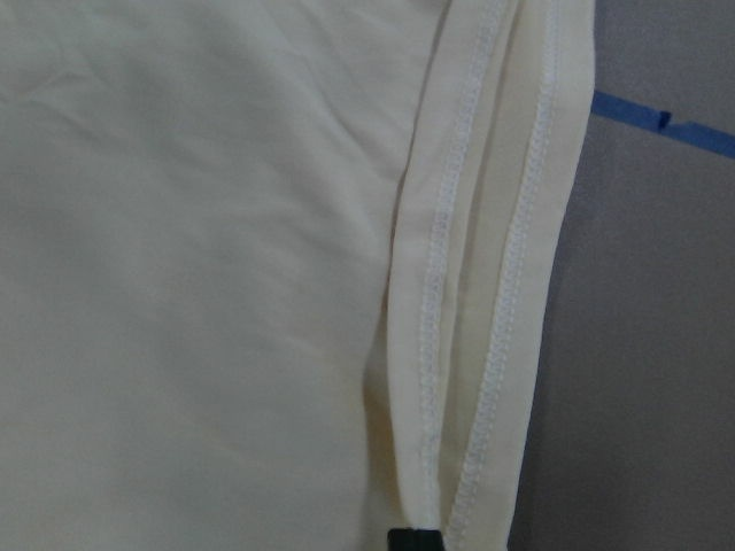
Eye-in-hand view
What depth does the camera see the stitched hem @ 434,287 at? Reply in plain English. Answer: The stitched hem @ 434,287 sits 0.184 meters from the camera.
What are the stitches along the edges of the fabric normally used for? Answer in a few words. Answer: Holding a hem in place
Estimate how far from the lens the point at 327,428 is. Reply in plain English. Answer: The point at 327,428 sits 0.177 meters from the camera.
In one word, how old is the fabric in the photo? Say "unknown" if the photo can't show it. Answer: Unknown
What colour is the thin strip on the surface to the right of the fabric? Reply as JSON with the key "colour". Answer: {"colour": "blue"}
What's the distance to the point at 92,230 from the camera position? Reply in plain English. Answer: From the lens, the point at 92,230 is about 0.188 meters away.
